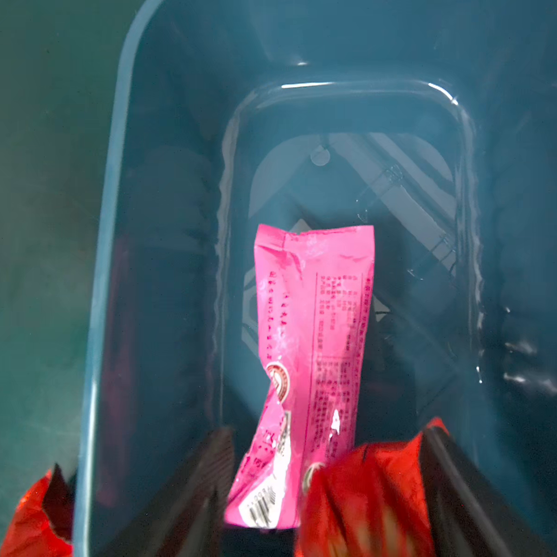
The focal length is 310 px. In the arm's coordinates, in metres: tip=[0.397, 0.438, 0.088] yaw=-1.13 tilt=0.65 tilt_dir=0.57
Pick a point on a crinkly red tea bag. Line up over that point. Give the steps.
Crinkly red tea bag: at (369, 496)
Spot straight below the gripper: (328, 432)
Offset right in the picture ≈ 0.014 m
Offset up in the picture ≈ -0.015 m
Picture right, in the arm's axes = (cos(yaw), sin(yaw)) = (cos(-1.13), sin(-1.13)) = (0.427, -0.904)
Picture up, in the arm's axes = (-sin(yaw), cos(yaw)) = (0.904, 0.427)
Move = offset right · picture right + offset up · picture up = 0.014 · (0.427, -0.904) + (-0.015) · (0.904, 0.427) = (-0.008, -0.019) m
Target = tip + move = (0.397, 0.438) + (-0.008, -0.019) = (0.389, 0.419) m
Distance to move = √((-0.008)² + (-0.019)²) = 0.021 m
Lined up before moving (within 0.02 m)? 0.021 ≥ 0.02, so no
